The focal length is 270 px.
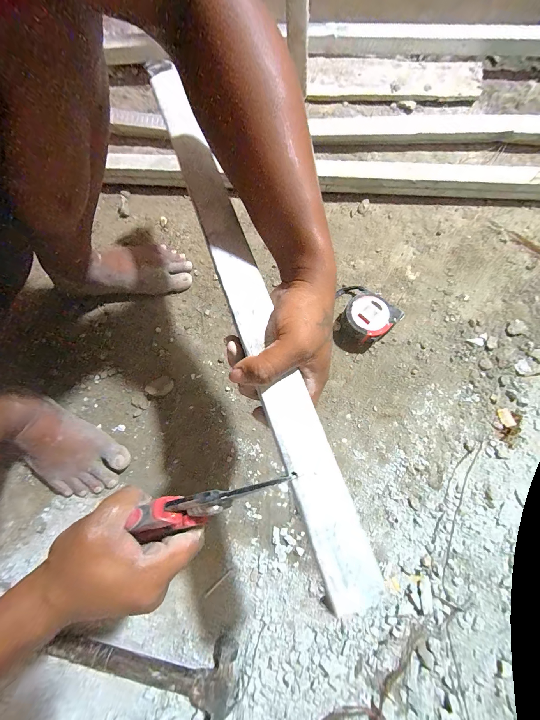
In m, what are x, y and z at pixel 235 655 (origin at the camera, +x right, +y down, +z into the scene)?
(-0.043, 0.363, 0.327)

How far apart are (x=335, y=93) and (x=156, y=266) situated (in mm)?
562

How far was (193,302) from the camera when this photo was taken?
47.9 cm

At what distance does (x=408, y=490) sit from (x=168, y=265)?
53.0 centimetres

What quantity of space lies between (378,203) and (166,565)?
2.075 feet

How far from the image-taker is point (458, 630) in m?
0.342

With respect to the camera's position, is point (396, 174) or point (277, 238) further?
point (396, 174)

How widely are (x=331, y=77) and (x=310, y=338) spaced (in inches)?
28.70

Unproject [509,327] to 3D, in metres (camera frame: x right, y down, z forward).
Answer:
(0.396, -0.053, 0.442)

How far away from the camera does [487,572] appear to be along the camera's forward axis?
0.356 metres

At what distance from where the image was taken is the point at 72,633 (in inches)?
13.53

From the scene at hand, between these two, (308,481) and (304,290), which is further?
(304,290)

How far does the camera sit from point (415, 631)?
0.340 meters

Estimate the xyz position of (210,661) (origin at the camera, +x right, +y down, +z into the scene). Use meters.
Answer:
(-0.075, 0.383, 0.338)

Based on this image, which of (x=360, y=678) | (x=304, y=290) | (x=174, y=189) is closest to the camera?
(x=304, y=290)

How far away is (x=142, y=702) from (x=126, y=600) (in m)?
0.306

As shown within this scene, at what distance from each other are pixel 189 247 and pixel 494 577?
0.694 m

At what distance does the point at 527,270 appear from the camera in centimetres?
47.5

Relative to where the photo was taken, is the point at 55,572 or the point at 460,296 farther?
the point at 460,296

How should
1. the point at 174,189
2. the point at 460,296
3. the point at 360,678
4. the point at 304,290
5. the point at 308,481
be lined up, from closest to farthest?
the point at 308,481
the point at 304,290
the point at 360,678
the point at 460,296
the point at 174,189

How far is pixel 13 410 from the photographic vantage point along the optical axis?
0.350 metres

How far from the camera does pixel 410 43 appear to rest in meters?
0.556

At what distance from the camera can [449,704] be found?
0.321m
